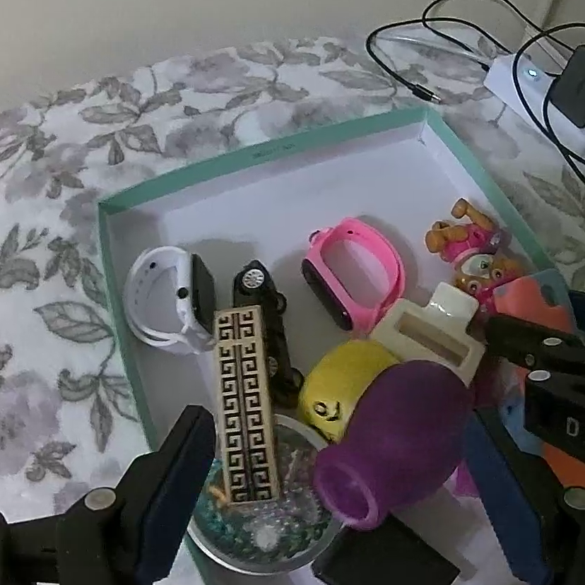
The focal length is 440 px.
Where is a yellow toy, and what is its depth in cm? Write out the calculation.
Location: (338, 381)
Edge pixels: (309, 425), (374, 341)
Size in pixels = sqrt((374 - 309)**2 + (425 - 341)**2) = 106 px
True size ~ 4.5 cm
Depth = focal length * true size / size in pixels = 440 * 4.5 / 106 = 18.7 cm
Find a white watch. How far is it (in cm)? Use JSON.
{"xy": [162, 303], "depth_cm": 22.6}
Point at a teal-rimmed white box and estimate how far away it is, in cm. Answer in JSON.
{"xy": [261, 155], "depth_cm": 25.5}
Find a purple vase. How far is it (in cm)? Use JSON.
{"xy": [395, 444], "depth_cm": 13.4}
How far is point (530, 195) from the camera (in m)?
0.292
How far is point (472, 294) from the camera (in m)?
0.211
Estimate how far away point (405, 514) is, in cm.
18.7
